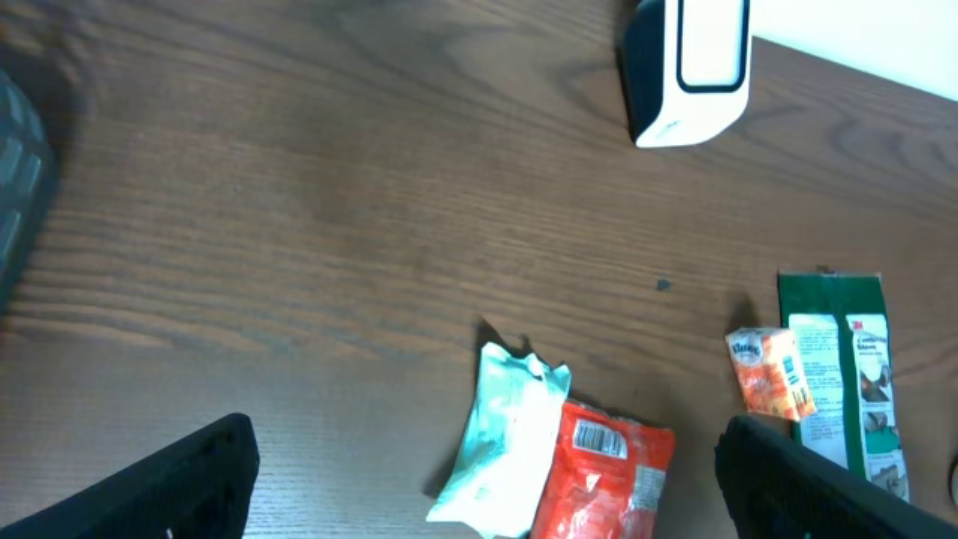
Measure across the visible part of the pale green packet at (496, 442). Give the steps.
True size ≈ 6.7 cm
Endpoints: (465, 432), (551, 460)
Size in pixels = √((551 − 465)² + (460 − 432)²) = 90 px
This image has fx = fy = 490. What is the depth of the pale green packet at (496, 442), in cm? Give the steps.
Distance = focal length × true size ÷ size in pixels = 490 × 6.7 ÷ 90 = 36.5 cm
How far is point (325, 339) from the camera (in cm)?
34.0
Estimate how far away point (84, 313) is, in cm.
29.8
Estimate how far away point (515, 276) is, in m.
0.390
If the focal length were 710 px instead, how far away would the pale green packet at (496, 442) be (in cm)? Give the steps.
Distance = focal length × true size ÷ size in pixels = 710 × 6.7 ÷ 90 = 52.9 cm
